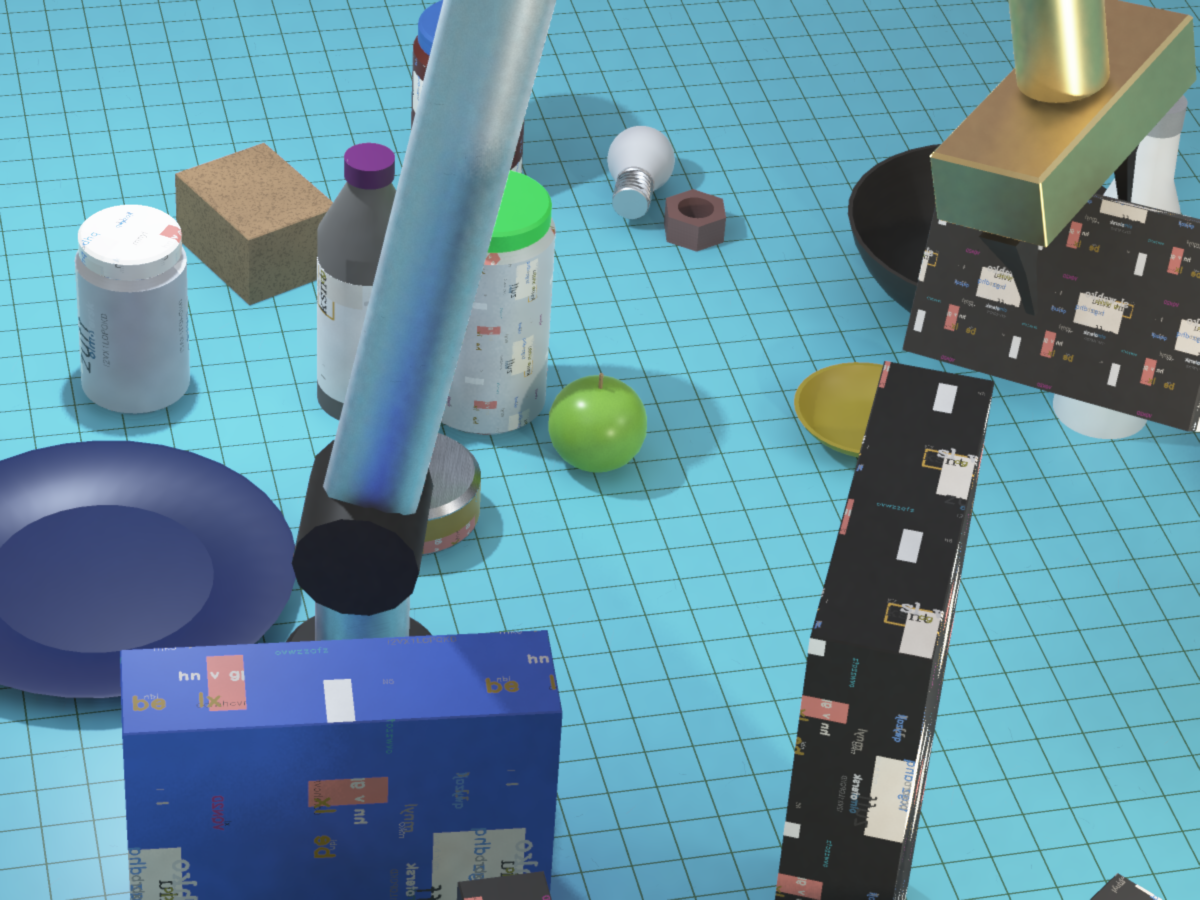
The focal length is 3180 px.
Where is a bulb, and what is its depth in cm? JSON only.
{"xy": [638, 168], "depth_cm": 213.0}
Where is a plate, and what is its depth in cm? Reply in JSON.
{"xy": [130, 561], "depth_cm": 183.8}
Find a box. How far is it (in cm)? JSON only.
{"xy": [251, 221], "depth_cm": 202.6}
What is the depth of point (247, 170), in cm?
207.0
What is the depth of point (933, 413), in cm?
144.7
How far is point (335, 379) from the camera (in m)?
1.939
